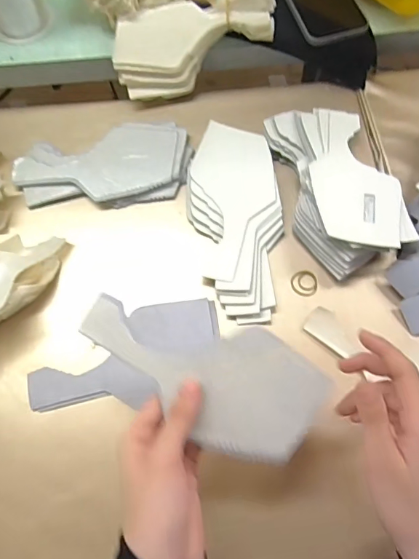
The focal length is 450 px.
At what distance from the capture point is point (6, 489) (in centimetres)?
41.3

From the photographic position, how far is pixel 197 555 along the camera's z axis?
301 mm

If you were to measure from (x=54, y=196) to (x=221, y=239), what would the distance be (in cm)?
19.2

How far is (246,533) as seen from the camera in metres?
0.40

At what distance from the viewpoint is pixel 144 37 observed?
0.51 meters

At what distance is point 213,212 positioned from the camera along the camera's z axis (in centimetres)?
47.4

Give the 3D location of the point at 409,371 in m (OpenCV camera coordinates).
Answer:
(0.138, 0.063, 0.309)

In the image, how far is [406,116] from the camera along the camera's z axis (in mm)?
527

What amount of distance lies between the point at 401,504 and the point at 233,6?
1.681 ft

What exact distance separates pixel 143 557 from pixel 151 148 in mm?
386

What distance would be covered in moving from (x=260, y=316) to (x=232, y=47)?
330mm

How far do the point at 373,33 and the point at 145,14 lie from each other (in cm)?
27.7

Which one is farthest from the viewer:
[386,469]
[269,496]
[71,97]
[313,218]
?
[71,97]

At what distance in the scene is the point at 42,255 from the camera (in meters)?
0.46

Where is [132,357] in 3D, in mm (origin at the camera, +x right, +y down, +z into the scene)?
(-55, 56, 329)

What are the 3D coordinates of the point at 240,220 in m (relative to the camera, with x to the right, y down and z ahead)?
(0.033, -0.062, 0.470)

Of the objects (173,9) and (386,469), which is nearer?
(386,469)

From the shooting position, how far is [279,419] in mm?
325

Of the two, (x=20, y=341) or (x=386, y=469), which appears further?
(x=20, y=341)

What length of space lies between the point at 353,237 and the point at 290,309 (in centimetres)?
9.6

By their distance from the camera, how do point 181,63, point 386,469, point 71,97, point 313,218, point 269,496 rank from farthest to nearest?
point 71,97 > point 181,63 > point 313,218 > point 269,496 > point 386,469

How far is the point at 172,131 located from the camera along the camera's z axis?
1.672ft

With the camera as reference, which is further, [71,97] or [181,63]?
[71,97]
